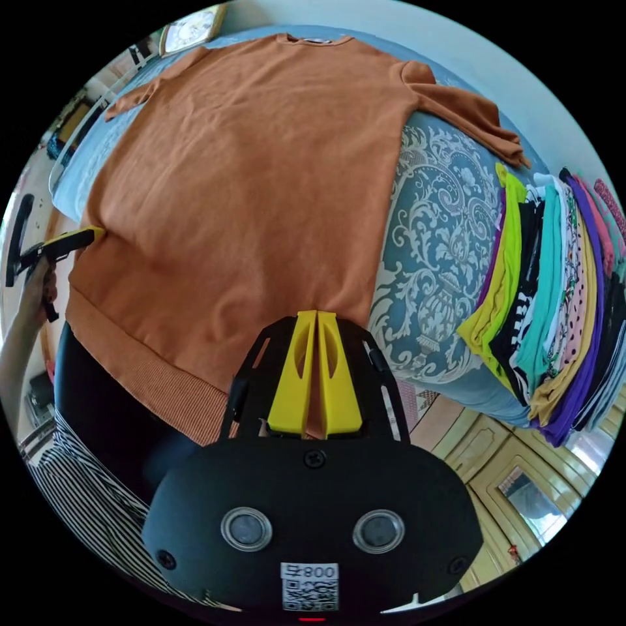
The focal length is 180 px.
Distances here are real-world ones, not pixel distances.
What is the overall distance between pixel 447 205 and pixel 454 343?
0.780 feet

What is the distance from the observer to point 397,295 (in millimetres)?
239

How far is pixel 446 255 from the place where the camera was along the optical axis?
0.785ft

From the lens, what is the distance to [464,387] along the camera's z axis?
0.290 m

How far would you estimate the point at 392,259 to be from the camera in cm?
23.4

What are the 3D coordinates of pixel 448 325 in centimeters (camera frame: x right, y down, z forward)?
(21.9, 1.0, 25.4)

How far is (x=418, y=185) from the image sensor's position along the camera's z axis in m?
0.221

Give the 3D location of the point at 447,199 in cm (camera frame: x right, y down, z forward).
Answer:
(22.9, -20.6, 22.7)

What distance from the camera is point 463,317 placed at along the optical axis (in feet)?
0.836

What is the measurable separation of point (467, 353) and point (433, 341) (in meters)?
0.096

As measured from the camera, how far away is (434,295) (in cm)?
24.5

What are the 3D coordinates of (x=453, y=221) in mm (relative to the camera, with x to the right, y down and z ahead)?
(234, -166, 232)

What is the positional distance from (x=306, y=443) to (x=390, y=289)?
0.755 ft

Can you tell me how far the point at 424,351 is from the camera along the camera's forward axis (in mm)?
255

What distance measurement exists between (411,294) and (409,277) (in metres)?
0.024

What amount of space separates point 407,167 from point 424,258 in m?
0.160

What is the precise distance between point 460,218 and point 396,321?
227mm

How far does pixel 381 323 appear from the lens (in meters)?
0.241
